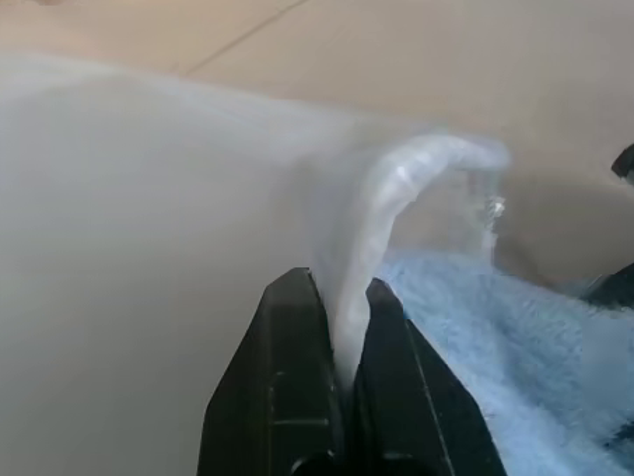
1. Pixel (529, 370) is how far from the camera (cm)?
10.2 cm
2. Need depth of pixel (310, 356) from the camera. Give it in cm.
6.5 cm
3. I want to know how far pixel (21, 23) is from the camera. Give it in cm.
23.7 cm
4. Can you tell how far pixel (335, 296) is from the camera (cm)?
7.1 cm
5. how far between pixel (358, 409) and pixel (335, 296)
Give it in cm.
1.5 cm
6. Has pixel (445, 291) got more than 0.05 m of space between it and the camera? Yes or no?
yes
